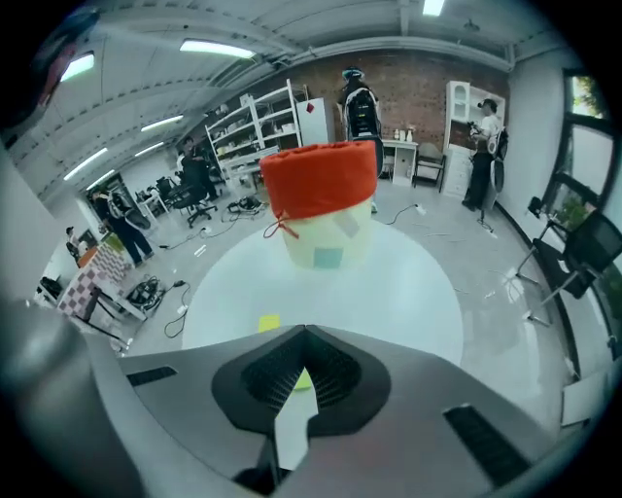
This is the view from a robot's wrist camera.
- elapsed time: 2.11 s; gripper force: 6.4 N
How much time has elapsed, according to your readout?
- The elapsed time is 2.11 s.
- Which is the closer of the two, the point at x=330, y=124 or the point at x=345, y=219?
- The point at x=345, y=219 sits closer.
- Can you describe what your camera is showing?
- A fisheye view past a gripper shows a pale container with a red fabric top on a round white table, in a bright workshop-like room with several people, shelves and chairs.
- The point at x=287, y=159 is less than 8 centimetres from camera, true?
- No.
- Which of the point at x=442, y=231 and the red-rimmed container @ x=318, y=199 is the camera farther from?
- The point at x=442, y=231.
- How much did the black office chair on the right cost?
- I can't tell from the photo.
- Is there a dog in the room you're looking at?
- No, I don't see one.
